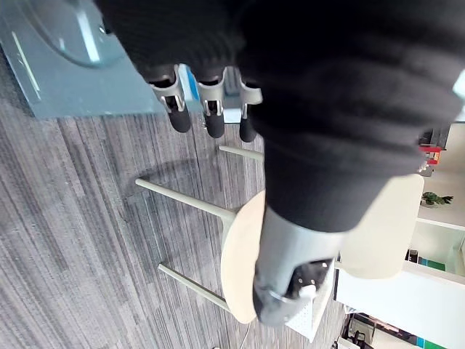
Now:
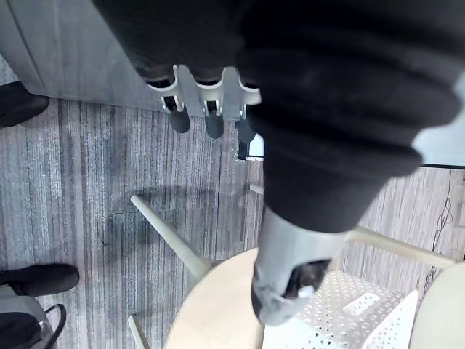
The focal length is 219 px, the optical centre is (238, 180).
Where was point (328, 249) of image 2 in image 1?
on the gripper
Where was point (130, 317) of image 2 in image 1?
[159, 265]
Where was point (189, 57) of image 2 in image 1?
on the gripper
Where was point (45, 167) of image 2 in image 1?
[65, 176]
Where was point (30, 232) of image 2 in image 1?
[71, 228]
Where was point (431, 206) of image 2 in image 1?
hidden
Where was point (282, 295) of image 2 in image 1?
on the gripper
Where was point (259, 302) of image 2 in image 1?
on the gripper
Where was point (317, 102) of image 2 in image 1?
on the gripper
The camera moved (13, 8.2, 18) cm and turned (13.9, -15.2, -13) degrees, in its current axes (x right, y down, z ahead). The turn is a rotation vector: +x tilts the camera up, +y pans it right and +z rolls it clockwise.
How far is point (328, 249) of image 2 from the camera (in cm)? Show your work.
Match in image 1: it moves with the camera, so can't triangulate
Depth by eye ≈ 6.2 cm
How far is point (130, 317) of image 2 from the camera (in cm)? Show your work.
Match in image 1: (159, 265)
Lens distortion: small
With the camera's turn undone = (159, 265) rotated by (-13.9, 15.2, 13) degrees = (191, 309)
Shift in x = 191 - 130 = 61 px
Pixels from centre = 191 - 238 = -47 px
Depth = (focal length × move right - pixels from centre × move ahead) / shift = (219 × 13 - (-47) × 18) / 61 = (2847 - (-846)) / 61 = 3693 / 61 = 60.5 cm
